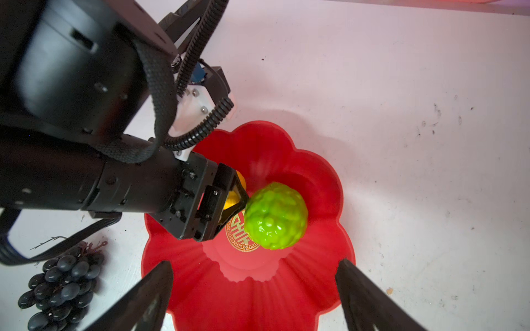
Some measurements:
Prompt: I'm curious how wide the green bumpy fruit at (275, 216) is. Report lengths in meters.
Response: 0.071

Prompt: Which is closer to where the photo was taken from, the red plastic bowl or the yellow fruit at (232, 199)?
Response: yellow fruit

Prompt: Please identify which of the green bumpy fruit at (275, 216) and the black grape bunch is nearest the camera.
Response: green bumpy fruit

